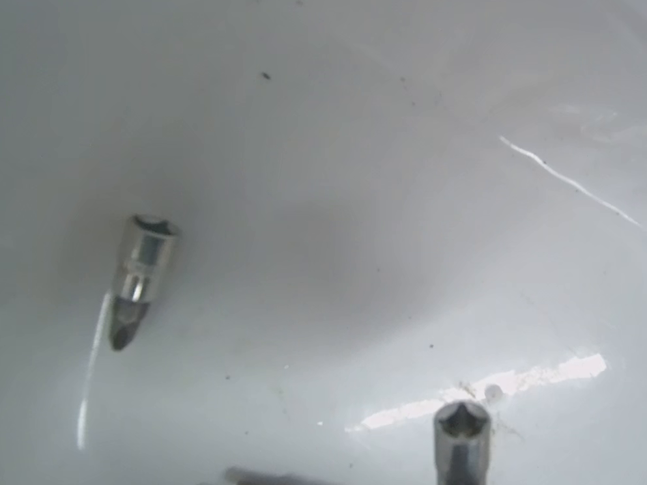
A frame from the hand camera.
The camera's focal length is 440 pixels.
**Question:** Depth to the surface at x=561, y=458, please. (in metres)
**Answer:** Somewhere near 0.129 metres.

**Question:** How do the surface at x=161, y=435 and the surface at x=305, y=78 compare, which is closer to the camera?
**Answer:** The surface at x=305, y=78 is nearer.

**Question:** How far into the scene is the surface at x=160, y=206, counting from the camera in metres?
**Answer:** It's about 0.116 metres away.

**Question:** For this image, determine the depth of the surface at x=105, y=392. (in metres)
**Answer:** I'd say 0.129 metres.

